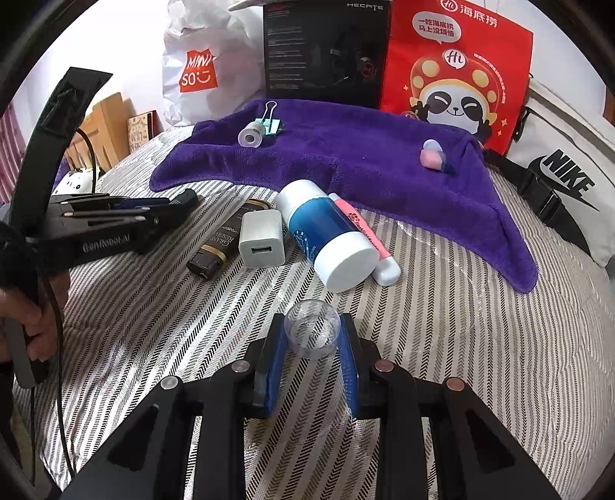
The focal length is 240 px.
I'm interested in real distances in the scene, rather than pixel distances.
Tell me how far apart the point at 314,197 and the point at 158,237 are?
0.136 metres

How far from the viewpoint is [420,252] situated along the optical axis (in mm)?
161

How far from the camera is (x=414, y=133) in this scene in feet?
0.915

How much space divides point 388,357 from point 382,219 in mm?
111

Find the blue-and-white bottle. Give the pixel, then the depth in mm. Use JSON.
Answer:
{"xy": [326, 239], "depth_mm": 126}

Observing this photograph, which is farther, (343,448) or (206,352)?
(206,352)

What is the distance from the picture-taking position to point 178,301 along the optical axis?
13.3cm

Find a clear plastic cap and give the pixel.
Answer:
(313, 332)

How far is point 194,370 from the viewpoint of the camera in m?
0.105

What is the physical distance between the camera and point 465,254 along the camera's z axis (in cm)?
15.8

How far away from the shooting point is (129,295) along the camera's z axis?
0.435 feet

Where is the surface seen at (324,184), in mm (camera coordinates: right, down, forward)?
(10, -62, 183)

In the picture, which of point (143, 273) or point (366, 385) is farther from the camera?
point (143, 273)

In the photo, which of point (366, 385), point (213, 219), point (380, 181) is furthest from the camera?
point (213, 219)

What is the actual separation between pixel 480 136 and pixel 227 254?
397 millimetres

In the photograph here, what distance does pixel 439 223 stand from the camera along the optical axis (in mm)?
164

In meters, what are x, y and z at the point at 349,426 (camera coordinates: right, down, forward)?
(0.017, 0.077, 0.090)

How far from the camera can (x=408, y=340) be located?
4.68 inches

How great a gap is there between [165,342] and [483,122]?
1.516ft
